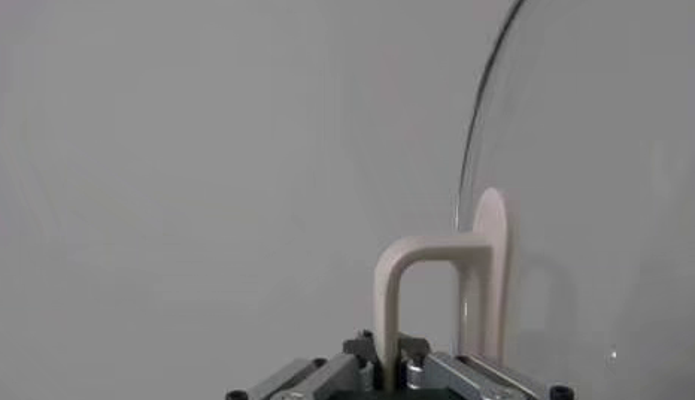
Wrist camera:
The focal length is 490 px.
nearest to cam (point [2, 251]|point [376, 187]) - point [376, 187]
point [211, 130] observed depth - 61cm
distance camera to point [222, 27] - 59cm
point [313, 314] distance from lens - 63cm
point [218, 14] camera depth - 58cm
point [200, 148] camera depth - 62cm
